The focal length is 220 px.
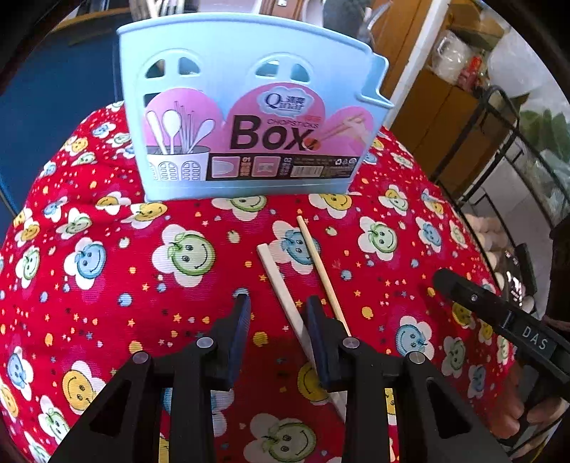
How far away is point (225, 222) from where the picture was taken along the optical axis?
0.142 m

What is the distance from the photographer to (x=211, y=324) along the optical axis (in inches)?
4.41

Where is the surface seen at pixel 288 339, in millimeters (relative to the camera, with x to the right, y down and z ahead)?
(4, 54, 115)

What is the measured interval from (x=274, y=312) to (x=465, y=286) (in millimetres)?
135

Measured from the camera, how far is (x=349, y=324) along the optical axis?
128mm

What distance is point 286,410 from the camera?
0.092m

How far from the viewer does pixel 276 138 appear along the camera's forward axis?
12.9 cm

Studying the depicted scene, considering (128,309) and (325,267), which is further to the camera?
(325,267)

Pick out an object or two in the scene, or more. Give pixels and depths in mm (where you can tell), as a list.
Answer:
- light blue utensil box (249, 118): 111 mm
- red flowered tablecloth (107, 285): 103 mm
- blue counter (53, 100)

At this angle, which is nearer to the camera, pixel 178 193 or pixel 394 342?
pixel 394 342

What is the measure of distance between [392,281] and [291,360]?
9.9 cm

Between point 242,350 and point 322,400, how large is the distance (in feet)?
0.190

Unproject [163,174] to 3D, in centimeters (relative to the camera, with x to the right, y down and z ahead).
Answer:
(-8.1, -4.9, 13.2)

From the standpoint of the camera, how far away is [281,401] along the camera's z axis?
9.5 centimetres

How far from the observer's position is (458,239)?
0.209 metres

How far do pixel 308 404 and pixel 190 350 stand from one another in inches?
2.84

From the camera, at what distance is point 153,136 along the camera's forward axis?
107 mm

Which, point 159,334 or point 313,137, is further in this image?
point 313,137
